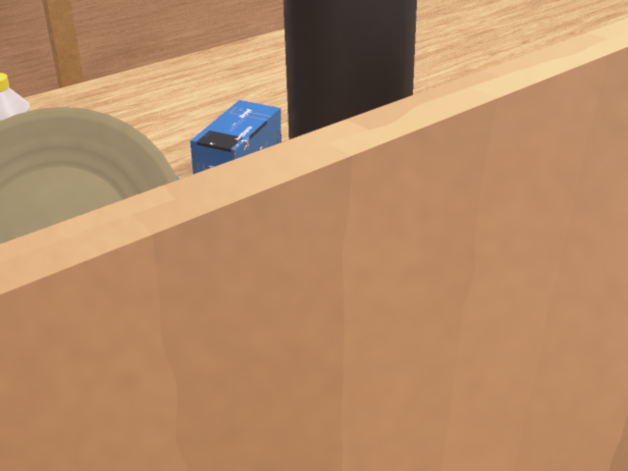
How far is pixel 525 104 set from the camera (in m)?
0.28

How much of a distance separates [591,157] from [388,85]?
0.305 feet

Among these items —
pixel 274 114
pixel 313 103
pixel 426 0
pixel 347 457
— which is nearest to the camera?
pixel 347 457

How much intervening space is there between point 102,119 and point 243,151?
1.059 ft

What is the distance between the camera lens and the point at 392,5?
32.0cm

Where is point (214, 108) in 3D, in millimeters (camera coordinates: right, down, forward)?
(-158, -202, 1239)

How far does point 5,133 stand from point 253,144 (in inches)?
15.02

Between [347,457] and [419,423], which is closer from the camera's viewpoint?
[347,457]

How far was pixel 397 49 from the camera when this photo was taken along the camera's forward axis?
0.33 m

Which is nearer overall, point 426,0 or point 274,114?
point 274,114

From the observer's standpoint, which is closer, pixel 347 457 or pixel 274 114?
pixel 347 457

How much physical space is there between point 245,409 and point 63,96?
1120 millimetres

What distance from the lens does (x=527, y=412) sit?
0.42m

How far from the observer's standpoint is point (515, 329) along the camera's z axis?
1.199 feet

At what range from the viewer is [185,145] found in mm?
1134

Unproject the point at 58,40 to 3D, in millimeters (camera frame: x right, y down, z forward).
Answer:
(-1078, -821, 3287)

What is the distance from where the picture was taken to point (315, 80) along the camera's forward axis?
33.5 cm

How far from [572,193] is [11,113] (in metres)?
0.82

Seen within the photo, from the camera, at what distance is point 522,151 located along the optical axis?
0.979 feet

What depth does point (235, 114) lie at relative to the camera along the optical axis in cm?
105.1

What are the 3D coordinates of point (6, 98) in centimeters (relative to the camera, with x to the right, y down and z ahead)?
(-38.9, -17.3, 98.5)

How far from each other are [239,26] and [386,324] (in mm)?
4220

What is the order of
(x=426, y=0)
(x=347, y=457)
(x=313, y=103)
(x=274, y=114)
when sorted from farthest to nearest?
1. (x=426, y=0)
2. (x=274, y=114)
3. (x=313, y=103)
4. (x=347, y=457)
